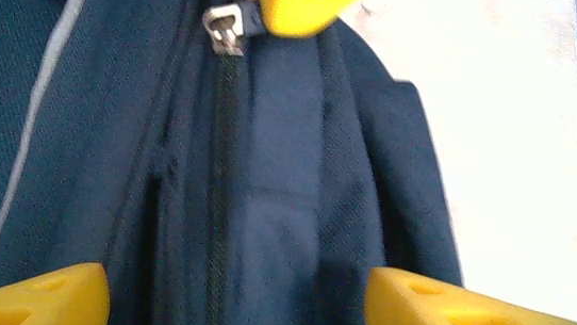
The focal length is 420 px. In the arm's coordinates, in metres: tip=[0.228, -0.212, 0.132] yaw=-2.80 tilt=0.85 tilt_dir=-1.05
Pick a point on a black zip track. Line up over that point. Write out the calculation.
Black zip track: pixel (218, 197)
Spot straight below the gripper: (244, 289)
Offset right in the image ≈ -0.006 m
Offset up in the image ≈ 0.022 m
Image right, in the arm's axes = (cos(yaw), sin(yaw)) = (cos(-2.80), sin(-2.80)) = (-0.942, -0.335)
Image up, in the arm's axes = (-sin(yaw), cos(yaw)) = (0.335, -0.942)
Move = offset right × image right + offset up × image up = -0.006 × (-0.942, -0.335) + 0.022 × (0.335, -0.942) = (0.013, -0.019) m
Target = tip + move = (0.228, -0.212) + (0.013, -0.019) = (0.241, -0.231) m
Distance to move = √(0.013² + (-0.019)²) = 0.023 m
Lined up before the move (within 0.02 m)? 0.023 ≥ 0.02, so no
